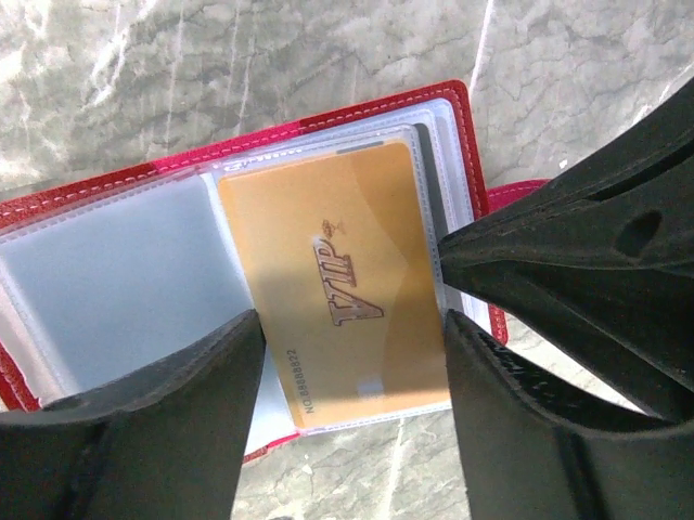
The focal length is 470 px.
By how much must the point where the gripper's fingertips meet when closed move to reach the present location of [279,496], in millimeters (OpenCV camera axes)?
(-28, 70, 26)

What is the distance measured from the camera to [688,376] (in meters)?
0.091

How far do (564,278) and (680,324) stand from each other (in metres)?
0.025

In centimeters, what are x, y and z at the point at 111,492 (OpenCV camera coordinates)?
(-3.0, 3.0, 6.2)

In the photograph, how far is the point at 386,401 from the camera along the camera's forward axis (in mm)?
154

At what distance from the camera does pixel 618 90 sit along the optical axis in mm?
180

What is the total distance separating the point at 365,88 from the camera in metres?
0.149

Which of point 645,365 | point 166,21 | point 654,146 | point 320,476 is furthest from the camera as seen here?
point 320,476

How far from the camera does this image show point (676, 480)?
3.8cm

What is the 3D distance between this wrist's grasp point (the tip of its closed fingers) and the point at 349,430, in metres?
0.055

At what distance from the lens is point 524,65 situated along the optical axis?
165mm

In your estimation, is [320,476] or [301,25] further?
[320,476]

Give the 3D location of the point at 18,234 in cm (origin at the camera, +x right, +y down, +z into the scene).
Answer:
(-7.6, -0.6, 11.2)

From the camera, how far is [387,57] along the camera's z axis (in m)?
0.149

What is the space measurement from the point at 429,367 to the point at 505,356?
0.052m

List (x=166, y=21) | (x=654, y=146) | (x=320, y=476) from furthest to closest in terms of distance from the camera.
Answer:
(x=320, y=476)
(x=166, y=21)
(x=654, y=146)

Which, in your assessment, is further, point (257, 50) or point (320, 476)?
point (320, 476)

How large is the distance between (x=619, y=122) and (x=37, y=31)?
7.85 inches

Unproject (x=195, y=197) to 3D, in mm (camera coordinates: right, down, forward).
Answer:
(-42, -17, 132)

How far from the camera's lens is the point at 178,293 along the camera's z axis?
13.3cm

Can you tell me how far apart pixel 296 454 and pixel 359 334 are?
6.1 cm

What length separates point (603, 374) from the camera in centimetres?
11.6

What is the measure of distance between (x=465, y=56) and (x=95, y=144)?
11.8 centimetres

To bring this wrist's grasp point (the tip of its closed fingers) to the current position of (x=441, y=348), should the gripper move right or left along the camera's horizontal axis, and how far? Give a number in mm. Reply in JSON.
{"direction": "right", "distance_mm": 28}

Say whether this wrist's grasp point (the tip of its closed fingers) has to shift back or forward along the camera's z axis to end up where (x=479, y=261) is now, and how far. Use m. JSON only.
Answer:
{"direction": "back", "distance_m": 0.030}

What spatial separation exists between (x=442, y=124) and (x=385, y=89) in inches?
0.86

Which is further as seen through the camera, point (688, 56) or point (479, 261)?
point (688, 56)
